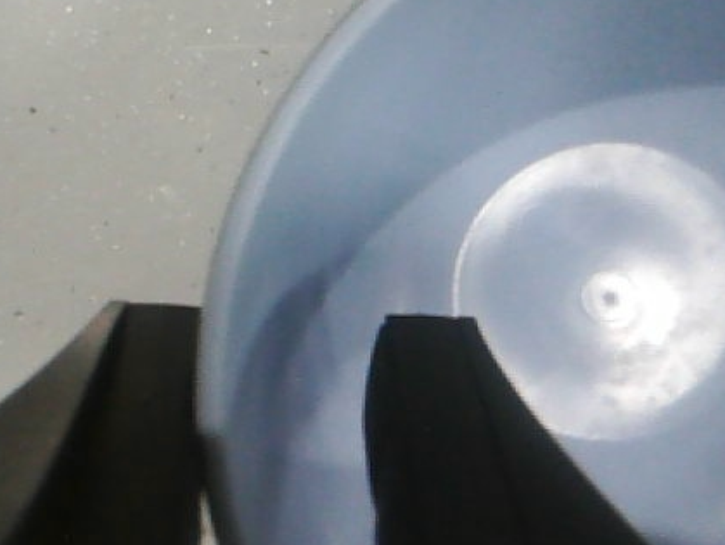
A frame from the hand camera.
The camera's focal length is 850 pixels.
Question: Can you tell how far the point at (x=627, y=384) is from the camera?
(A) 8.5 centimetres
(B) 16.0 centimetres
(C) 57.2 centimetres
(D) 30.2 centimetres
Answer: (B)

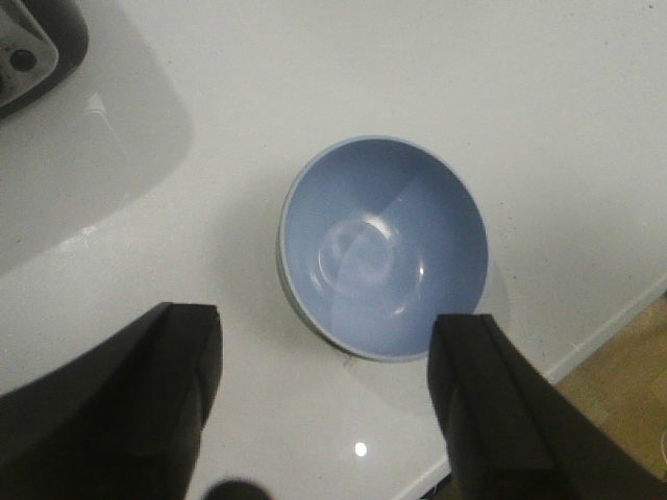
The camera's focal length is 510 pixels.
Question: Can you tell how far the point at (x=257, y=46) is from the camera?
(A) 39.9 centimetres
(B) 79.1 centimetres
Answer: (A)

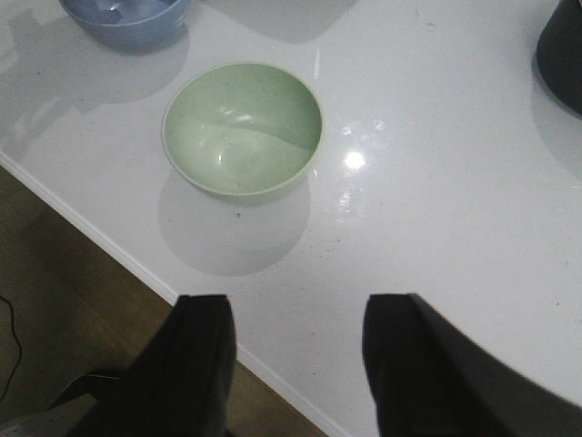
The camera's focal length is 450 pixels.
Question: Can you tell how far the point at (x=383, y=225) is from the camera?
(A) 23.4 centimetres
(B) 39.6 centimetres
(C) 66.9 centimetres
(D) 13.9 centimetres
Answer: (B)

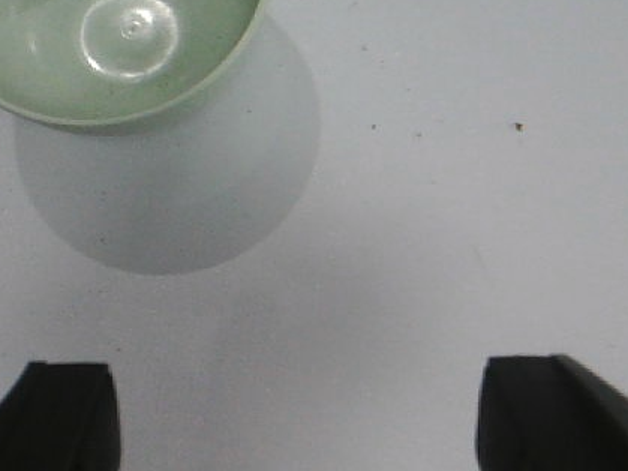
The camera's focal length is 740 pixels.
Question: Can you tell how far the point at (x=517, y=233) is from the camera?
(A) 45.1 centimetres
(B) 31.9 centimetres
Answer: (B)

